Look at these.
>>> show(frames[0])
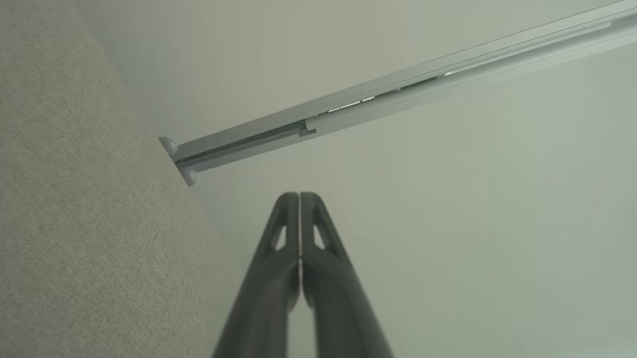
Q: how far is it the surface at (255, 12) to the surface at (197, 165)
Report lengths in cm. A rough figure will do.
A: 32 centimeters
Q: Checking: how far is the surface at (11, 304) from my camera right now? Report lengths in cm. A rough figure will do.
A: 16 centimeters
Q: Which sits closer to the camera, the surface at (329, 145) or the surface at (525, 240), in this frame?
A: the surface at (329, 145)
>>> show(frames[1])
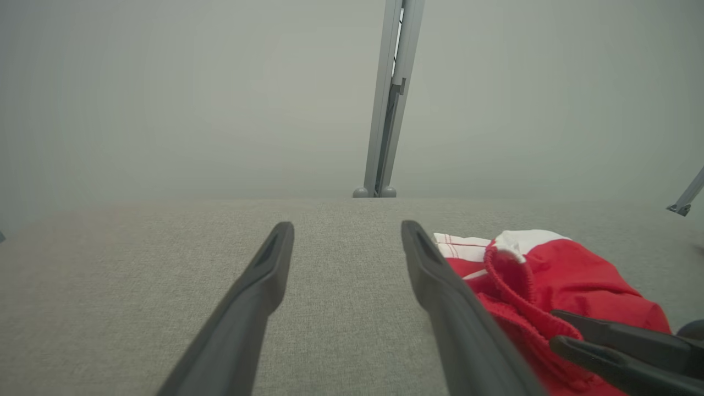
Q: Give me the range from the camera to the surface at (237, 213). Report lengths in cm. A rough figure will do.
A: 34 centimeters
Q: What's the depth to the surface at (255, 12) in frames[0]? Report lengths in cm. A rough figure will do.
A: 57 centimeters
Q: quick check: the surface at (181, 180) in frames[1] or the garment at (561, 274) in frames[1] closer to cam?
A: the garment at (561, 274) in frames[1]
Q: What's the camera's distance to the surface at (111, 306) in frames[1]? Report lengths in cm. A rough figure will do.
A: 21 centimeters
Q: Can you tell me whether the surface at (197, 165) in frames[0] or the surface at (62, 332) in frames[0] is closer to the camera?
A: the surface at (62, 332) in frames[0]
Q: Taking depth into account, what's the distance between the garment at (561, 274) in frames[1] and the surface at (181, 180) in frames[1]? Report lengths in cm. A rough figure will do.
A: 73 centimeters
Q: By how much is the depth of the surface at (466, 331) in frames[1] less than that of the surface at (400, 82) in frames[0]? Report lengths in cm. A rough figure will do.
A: 58 centimeters
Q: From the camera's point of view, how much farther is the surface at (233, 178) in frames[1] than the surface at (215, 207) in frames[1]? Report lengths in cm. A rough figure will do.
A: 30 centimeters
